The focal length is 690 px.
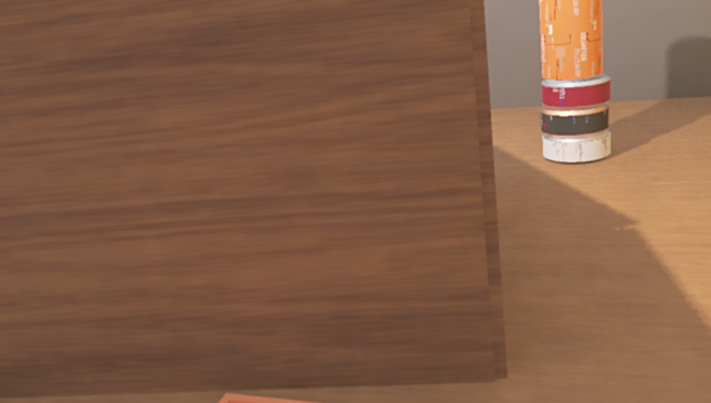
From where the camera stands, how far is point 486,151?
0.41 meters

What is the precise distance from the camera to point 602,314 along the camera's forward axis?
0.52 metres

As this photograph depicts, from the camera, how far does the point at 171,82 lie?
0.41 metres

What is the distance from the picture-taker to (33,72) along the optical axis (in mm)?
420

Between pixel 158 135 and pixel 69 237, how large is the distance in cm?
9.9

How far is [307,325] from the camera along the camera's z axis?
17.84 inches

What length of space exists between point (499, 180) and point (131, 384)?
0.53m

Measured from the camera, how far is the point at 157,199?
43.7cm

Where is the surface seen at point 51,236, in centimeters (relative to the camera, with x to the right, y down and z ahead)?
(-20.2, 2.3, 45.5)

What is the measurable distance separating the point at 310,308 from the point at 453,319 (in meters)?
0.09

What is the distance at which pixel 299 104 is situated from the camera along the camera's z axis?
407mm

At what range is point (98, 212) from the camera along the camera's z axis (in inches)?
17.51

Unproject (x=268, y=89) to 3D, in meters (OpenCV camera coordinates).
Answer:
(-0.051, -0.066, 0.406)

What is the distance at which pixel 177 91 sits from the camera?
0.41 meters

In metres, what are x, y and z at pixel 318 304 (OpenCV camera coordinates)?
(-0.024, 0.067, 0.447)
